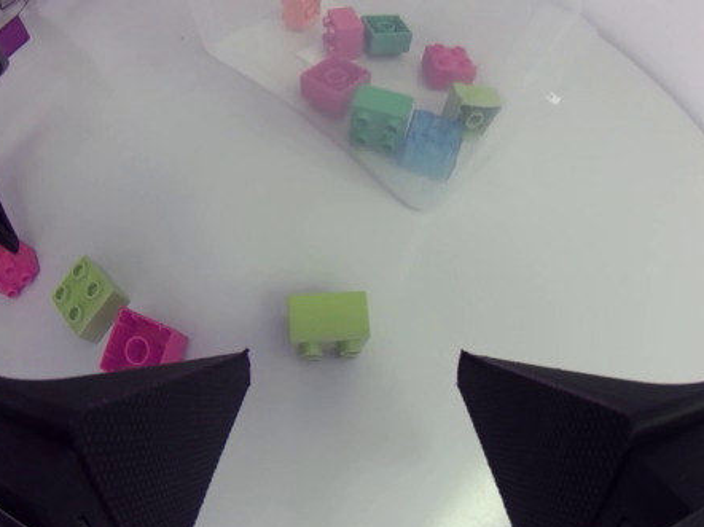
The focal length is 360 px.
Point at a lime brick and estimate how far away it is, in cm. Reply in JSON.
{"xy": [330, 324], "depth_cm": 13.9}
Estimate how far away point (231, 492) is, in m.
0.136
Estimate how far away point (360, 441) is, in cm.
15.1
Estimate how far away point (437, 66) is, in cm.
11.2
